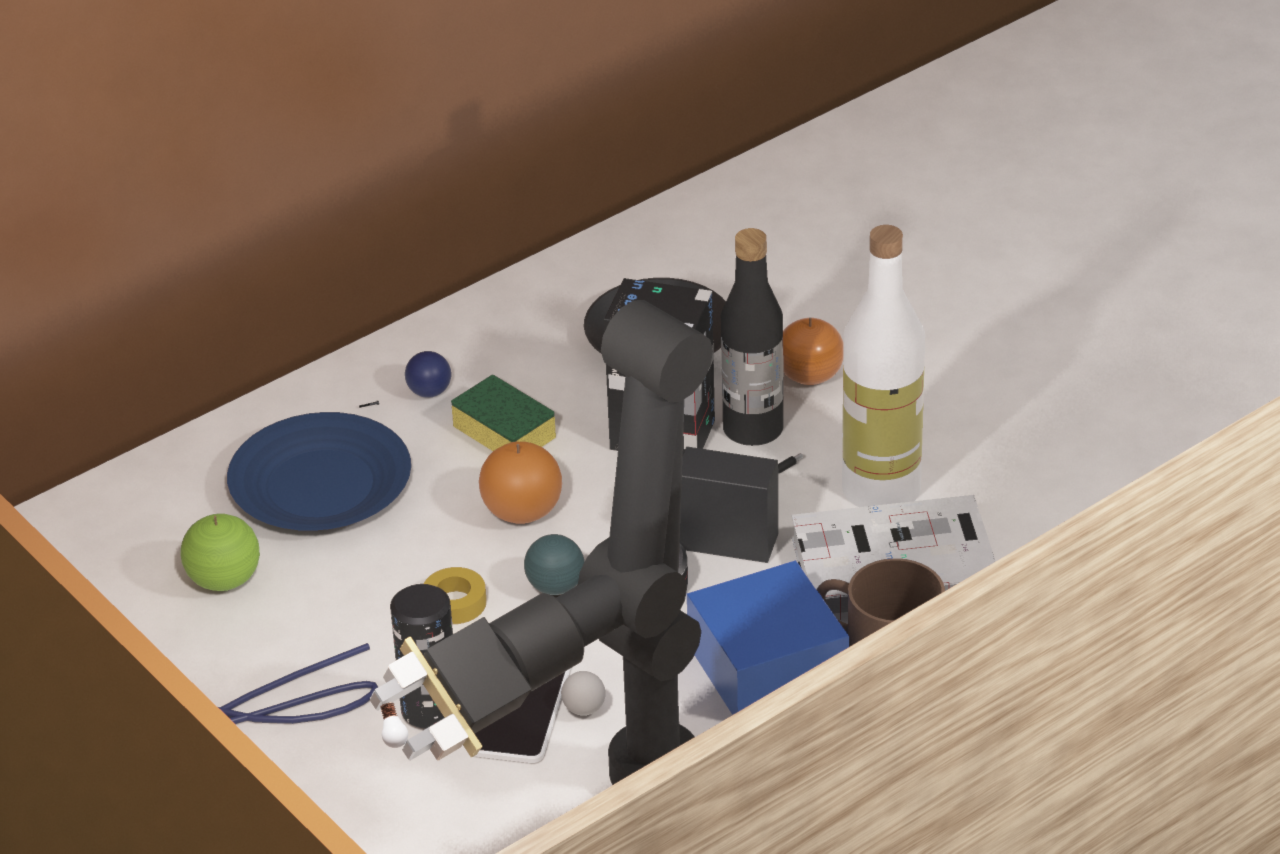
In this image, the depth of the box located at x=729, y=504 is roughly 3.2m.
Between the bottle located at x=883, y=384 and the bulb located at x=393, y=727, the nearer to the camera turns out to be the bulb.
The camera is separated from the spot at pixel x=688, y=565 by 3.2m.
Straight-line distance, the spot at pixel x=317, y=666 to the bottle located at x=883, y=384: 0.6m.
The spot at pixel x=230, y=522 sits 3.2m from the camera.
Relative to the camera, the spot at pixel x=861, y=428 sits at a depth of 3.2m.
